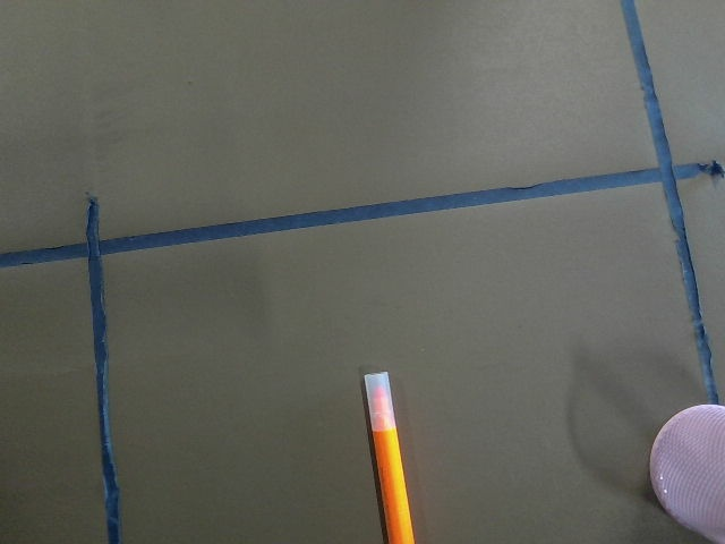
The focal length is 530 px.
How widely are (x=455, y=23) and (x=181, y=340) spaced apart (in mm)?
297

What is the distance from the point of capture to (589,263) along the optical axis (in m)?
0.36

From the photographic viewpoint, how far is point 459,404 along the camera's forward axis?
350 mm

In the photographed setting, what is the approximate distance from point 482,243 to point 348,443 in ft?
0.53

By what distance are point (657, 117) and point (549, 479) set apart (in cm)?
26.2

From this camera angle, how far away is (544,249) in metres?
0.36

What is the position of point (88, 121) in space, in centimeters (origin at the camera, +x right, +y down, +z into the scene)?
(-19.6, -11.0, 37.6)

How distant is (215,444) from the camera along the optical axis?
1.141 feet

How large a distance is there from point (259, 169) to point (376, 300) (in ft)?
0.41

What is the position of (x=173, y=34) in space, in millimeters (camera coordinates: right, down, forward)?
(-138, -175, 383)

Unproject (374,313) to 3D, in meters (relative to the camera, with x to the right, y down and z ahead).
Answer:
(0.008, 0.026, 0.358)

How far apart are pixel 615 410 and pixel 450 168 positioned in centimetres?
19.7

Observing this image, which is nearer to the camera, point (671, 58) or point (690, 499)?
point (690, 499)

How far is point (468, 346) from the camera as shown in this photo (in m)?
0.35

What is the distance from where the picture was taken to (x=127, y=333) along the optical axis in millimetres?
357

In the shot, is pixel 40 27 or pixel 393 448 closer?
pixel 393 448

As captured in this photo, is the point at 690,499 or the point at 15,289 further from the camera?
the point at 15,289

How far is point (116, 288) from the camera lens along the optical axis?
36.1cm

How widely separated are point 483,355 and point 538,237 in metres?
0.09

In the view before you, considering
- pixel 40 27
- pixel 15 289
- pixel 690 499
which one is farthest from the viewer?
pixel 40 27

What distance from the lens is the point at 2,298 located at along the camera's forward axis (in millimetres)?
361

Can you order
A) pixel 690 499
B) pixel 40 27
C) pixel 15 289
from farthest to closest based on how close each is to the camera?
pixel 40 27 → pixel 15 289 → pixel 690 499

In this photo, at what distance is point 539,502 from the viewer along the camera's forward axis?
341 millimetres
